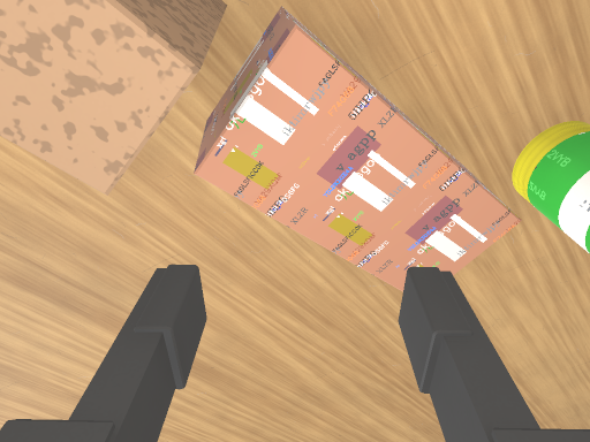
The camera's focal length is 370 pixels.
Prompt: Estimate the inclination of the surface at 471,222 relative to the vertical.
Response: 90 degrees

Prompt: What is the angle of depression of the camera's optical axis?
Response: 54 degrees

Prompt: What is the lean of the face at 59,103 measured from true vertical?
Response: 90 degrees

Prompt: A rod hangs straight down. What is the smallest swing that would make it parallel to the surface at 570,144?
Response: 0 degrees

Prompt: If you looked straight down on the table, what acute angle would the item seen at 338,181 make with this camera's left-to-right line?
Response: 38 degrees

